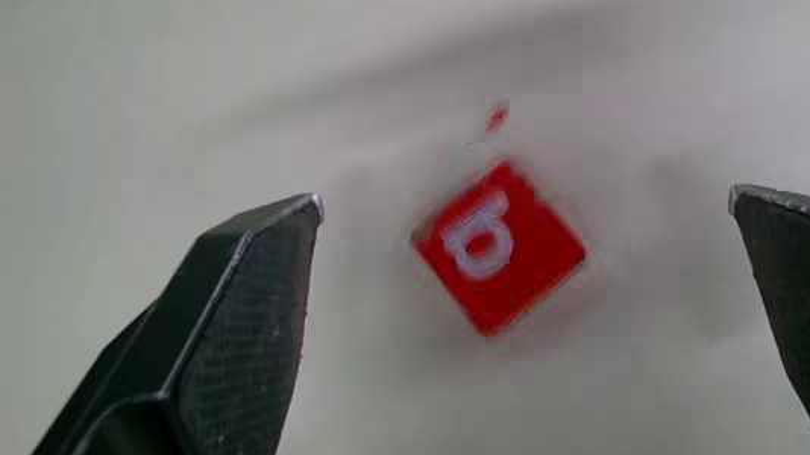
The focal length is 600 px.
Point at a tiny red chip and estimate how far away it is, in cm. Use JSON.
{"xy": [496, 246], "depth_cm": 12.9}
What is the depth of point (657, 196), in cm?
13.8
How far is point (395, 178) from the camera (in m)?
0.138
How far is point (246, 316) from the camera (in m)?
0.071
